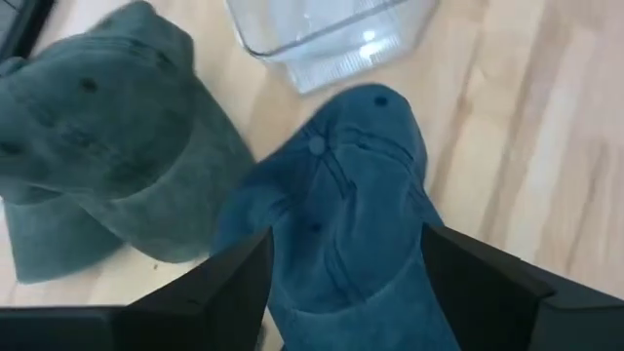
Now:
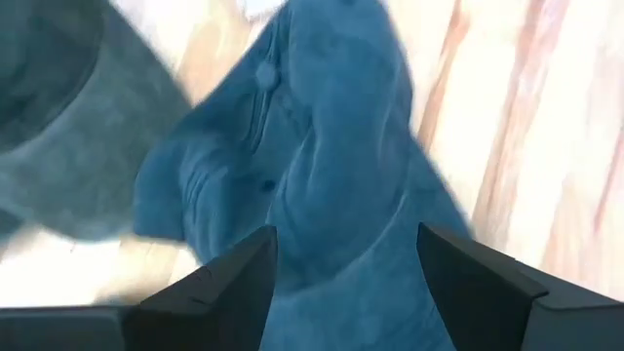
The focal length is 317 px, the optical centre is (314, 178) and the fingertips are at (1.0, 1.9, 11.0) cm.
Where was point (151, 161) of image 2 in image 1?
[229, 204]
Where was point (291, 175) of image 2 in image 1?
[339, 227]
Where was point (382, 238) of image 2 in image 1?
[402, 273]
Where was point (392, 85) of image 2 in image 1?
[412, 165]
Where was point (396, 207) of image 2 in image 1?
[413, 250]
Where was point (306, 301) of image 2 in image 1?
[346, 317]
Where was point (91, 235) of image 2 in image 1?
[176, 259]
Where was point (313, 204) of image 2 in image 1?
[355, 249]
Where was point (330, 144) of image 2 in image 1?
[368, 208]
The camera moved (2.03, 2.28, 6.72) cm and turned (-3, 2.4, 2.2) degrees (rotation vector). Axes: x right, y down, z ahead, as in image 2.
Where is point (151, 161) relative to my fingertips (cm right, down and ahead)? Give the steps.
Same point in image 1: (229, 204)
Lens distortion: small
Corrected for the turn = (229, 204) rotated by (3, -2.4, -2.2) degrees = (216, 191)
Disparity in x = 216 − 151 = 65 px
Pixels from centre = 216 − 314 = -98 px
Depth = (focal length × move right − pixels from centre × move ahead) / disparity = (317 × 2.03 − (-98) × 6.72) / 65 = (643.51 − (-658.56)) / 65 = 1302.07 / 65 = 20.0 cm
Right of the camera = (x − centre x) × depth / focal length = (151 − 314) × 20.0 / 317 = -10.3 cm
Down from the camera = (y − centre y) × depth / focal length = (161 − 178) × 20.0 / 317 = -1.1 cm
Offset = (right, down, depth) − fingertips = (-10.3, -1.1, 20.0) − (1.0, 1.9, 11.0) = (-11.3, -3.0, 9.0) cm
Would closing now pinch that exact spot? no
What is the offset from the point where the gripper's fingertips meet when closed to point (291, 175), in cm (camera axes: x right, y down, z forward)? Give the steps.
Same point in image 1: (339, 227)
Lens distortion: small
Corrected for the turn = (339, 227) rotated by (3, -2.4, -2.2) degrees = (327, 209)
Disparity in x = 327 − 291 = 36 px
Pixels from centre = 327 − 314 = 13 px
Depth = (focal length × move right − pixels from centre × move ahead) / disparity = (317 × 2.03 − 13 × 6.72) / 36 = (643.51 − 87.36) / 36 = 556.15 / 36 = 15.4 cm
Right of the camera = (x − centre x) × depth / focal length = (291 − 314) × 15.4 / 317 = -1.1 cm
Down from the camera = (y − centre y) × depth / focal length = (175 − 178) × 15.4 / 317 = -0.1 cm
Offset = (right, down, depth) − fingertips = (-1.1, -0.1, 15.4) − (1.0, 1.9, 11.0) = (-2.1, -2.0, 4.4) cm
Would closing now pinch that exact spot? no
